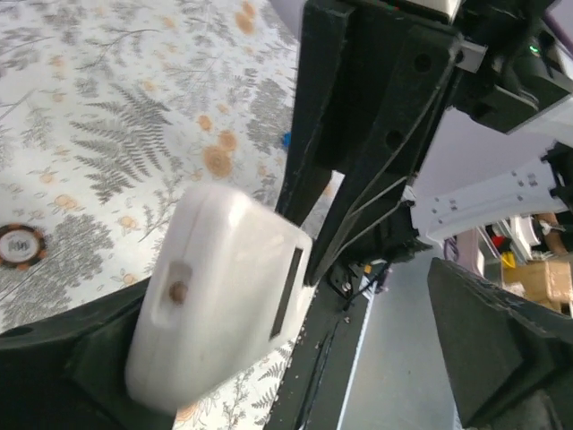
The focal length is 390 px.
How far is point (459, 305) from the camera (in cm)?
11.6
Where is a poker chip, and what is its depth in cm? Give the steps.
Position in the image: (17, 239)
Edge pixels: (17, 224), (17, 269)
Apparent size = 269 - 224 = 45 px
True size ≈ 3.9 cm
Depth = focal length × true size / apparent size = 390 × 3.9 / 45 = 33.8 cm
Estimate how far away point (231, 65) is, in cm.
59.2
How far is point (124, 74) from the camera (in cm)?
44.7
